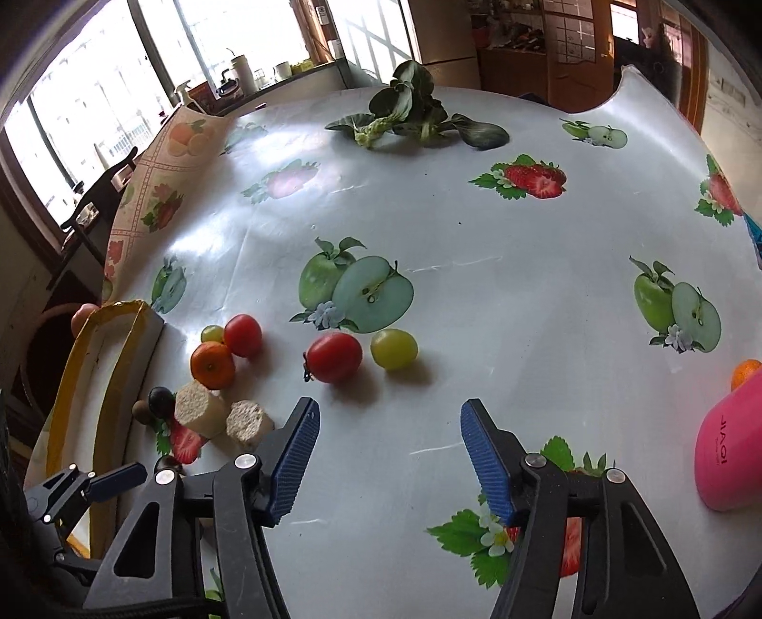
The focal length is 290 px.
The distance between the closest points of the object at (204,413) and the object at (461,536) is 14.4 centimetres.
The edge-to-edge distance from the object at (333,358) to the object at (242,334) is 5.5 centimetres.
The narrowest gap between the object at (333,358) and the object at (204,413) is 6.4 centimetres.
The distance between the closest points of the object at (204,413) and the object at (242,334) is 3.3 centimetres.
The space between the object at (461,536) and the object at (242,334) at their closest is 16.1 centimetres.
